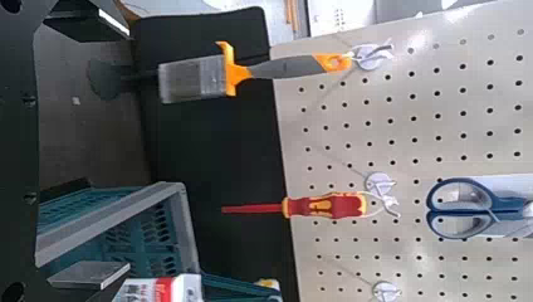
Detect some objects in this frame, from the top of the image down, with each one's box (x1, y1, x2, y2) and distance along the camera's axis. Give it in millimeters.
white pegboard: [272, 0, 533, 302], 343 mm
white hook: [344, 39, 393, 70], 350 mm
white hook: [365, 172, 401, 218], 385 mm
blue scissors: [426, 177, 528, 239], 285 mm
teal plastic crate: [38, 187, 184, 278], 367 mm
red yellow screwdriver: [221, 193, 367, 219], 322 mm

